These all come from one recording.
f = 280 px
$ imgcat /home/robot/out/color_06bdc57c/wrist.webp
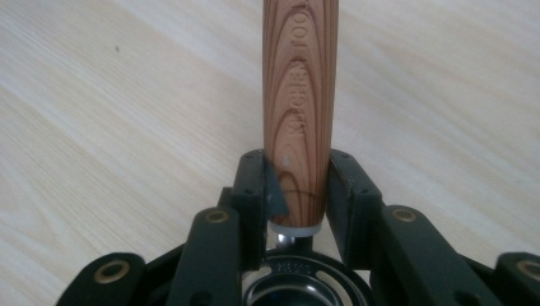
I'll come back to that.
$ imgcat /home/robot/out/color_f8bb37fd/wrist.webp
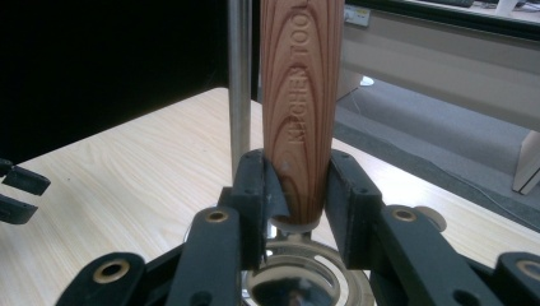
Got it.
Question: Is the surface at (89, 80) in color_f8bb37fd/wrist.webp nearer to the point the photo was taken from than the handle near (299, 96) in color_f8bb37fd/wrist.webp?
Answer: no

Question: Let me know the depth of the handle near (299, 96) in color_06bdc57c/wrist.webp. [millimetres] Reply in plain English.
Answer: Around 85 millimeters.

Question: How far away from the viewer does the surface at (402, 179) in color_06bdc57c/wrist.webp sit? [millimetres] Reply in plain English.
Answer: Somewhere near 152 millimeters.

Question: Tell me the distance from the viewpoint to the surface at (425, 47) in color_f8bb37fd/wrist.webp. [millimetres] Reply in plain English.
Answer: It's about 1560 millimeters away.

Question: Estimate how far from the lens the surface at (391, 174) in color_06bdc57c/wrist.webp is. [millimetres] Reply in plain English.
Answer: That's 153 millimeters.

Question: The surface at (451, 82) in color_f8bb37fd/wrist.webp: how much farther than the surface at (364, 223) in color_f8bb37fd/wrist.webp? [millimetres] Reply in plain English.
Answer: Depth difference is 1486 millimeters.

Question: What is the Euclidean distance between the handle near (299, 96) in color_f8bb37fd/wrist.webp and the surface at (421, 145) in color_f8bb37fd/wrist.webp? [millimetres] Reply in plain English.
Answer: Approximately 2144 millimeters.

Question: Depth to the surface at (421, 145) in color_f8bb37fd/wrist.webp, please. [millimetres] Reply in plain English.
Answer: Maybe 1944 millimeters.

